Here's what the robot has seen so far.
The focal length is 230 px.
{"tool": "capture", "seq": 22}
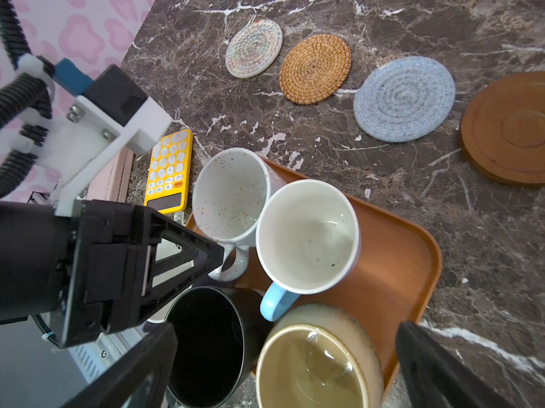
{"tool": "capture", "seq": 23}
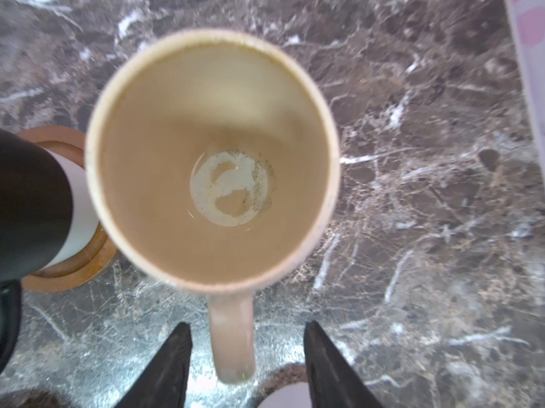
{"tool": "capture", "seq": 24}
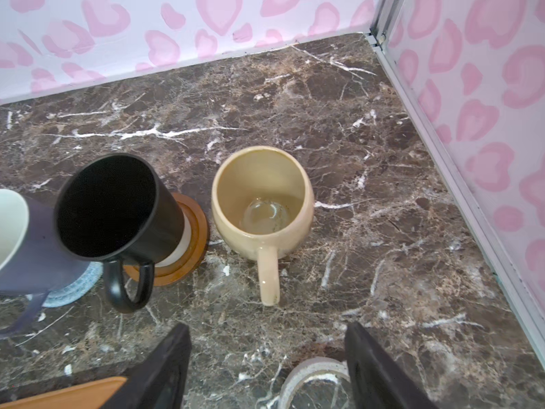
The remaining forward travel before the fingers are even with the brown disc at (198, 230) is 17.7 cm.
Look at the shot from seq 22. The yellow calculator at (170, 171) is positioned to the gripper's left.
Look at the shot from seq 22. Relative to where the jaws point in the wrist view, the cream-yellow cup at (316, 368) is 16.0 cm down.
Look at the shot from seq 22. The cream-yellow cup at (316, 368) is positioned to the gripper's right.
